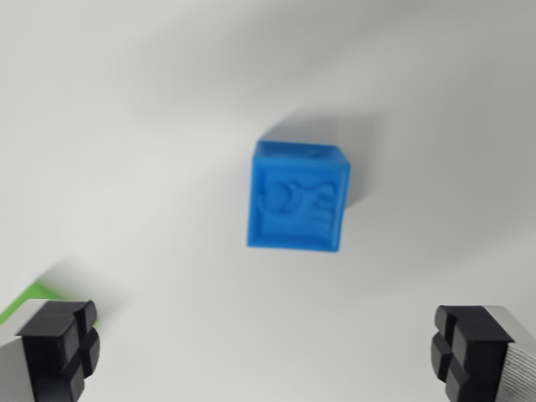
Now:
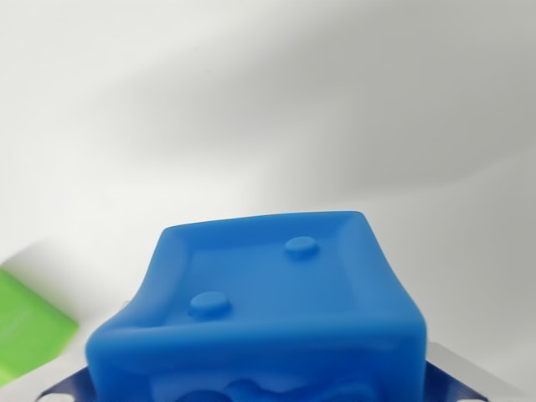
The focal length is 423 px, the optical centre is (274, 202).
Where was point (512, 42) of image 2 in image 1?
[388, 78]
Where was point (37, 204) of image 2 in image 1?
[59, 233]
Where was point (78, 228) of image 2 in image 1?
[91, 247]
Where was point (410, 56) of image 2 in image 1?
[315, 97]
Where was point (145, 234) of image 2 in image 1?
[141, 246]
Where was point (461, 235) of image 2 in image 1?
[376, 221]
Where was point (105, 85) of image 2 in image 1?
[98, 141]
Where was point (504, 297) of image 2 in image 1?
[417, 264]
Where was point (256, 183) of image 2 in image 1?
[218, 200]
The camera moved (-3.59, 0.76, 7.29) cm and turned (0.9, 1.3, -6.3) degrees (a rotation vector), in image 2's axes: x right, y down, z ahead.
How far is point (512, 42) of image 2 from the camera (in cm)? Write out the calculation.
In image 1: (388, 78)
Lens distortion: small
Without the rotation = (388, 78) rotated by (-0.9, -1.3, 6.3) degrees = (390, 98)
Parallax in x = 390 − 512 = -122 px
Pixels from centre = 390 − 274 = 116 px
Depth = (focal length × move right − pixels from centre × move ahead) ÷ parallax = (423 × (-3.59) − 116 × 7.29) ÷ (-122) = (-1518.57 − 845.64) ÷ (-122) = -2364.21 ÷ (-122) = 19.4 cm
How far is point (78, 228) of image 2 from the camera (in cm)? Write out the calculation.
In image 1: (91, 247)
Lens distortion: small
Without the rotation = (91, 247) rotated by (-0.9, -1.3, 6.3) degrees = (75, 233)
Parallax in y = 233 − 228 = 5 px, too small to triangulate
Depth ≈ 22.1 cm
